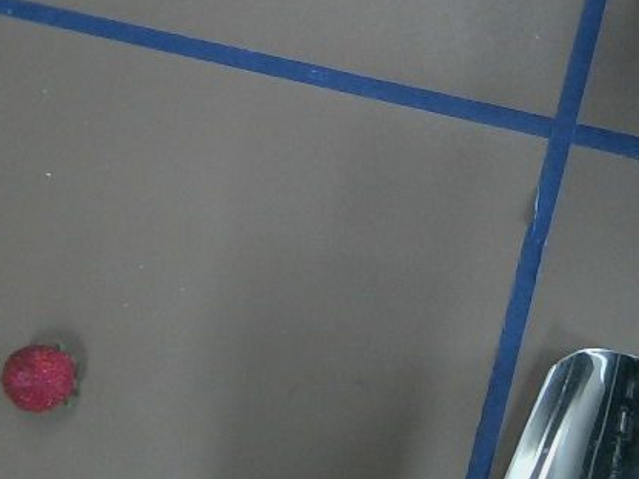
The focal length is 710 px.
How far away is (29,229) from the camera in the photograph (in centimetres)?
37.0

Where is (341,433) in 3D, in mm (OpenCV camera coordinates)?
(11, 91, 333)

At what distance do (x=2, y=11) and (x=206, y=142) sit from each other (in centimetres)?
13.2

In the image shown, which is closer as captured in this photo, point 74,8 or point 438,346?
point 438,346

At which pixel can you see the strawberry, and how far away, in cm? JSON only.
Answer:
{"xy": [37, 376], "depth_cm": 33.5}

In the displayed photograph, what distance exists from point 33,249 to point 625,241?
0.946 feet

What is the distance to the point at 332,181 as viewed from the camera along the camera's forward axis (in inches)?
13.57

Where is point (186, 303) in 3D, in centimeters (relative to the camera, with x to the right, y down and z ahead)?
(-6.4, 3.1, 35.2)

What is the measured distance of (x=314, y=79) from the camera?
0.351 m

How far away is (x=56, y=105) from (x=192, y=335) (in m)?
0.138

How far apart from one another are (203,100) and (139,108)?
33 millimetres

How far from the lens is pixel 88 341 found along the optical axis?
35.9cm

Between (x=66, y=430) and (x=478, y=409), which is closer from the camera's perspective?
(x=478, y=409)

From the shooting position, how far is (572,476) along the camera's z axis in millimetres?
299

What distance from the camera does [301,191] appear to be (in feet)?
1.138

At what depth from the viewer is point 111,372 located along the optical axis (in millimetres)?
356

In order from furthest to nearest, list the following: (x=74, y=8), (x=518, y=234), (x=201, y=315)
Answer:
(x=74, y=8) > (x=201, y=315) > (x=518, y=234)

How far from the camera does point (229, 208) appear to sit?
0.353 metres
